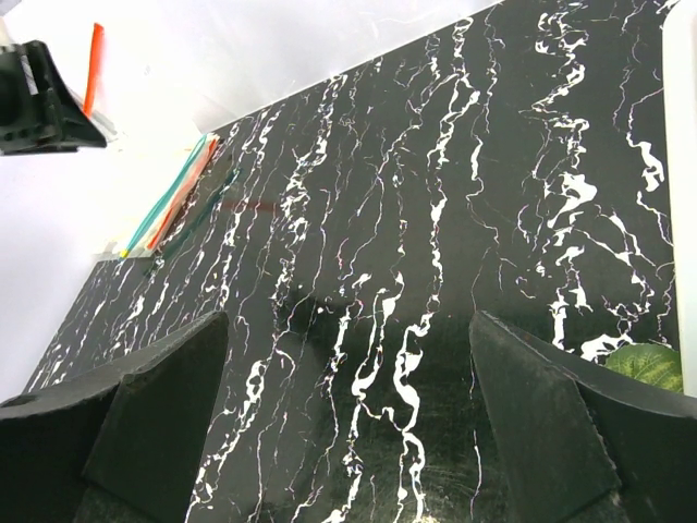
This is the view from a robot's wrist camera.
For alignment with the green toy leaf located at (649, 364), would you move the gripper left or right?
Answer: right
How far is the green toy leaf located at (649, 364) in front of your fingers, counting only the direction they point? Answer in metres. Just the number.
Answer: 0.034
